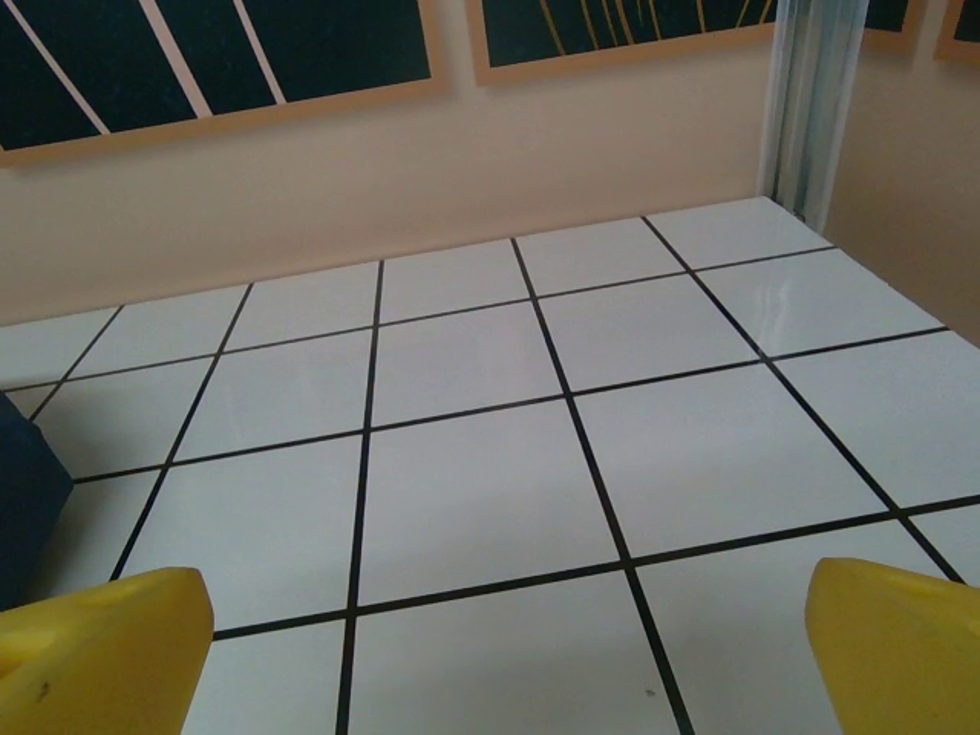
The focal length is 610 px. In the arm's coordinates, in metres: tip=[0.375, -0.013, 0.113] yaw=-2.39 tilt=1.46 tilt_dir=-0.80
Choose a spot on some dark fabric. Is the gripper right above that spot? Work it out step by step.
Dark fabric: pixel (35, 483)
Where the gripper would land: below the image
Gap right in the image ≈ -0.199 m
Gap up in the image ≈ 0.120 m
Image right, in the arm's axes = (cos(yaw), sin(yaw)) = (cos(-2.39), sin(-2.39)) = (-0.731, -0.683)
Image up, in the arm's axes = (-sin(yaw), cos(yaw)) = (0.683, -0.731)
Move = gap right × image right + gap up × image up = -0.199 × (-0.731, -0.683) + 0.120 × (0.683, -0.731) = (0.227, 0.048) m
Goal = tip + move = (0.375, -0.013) + (0.227, 0.048) = (0.602, 0.035) m
Distance to move = √(0.227² + 0.048²) = 0.232 m
Lined up (within 0.02 m)? 0.232 ≥ 0.02, so no
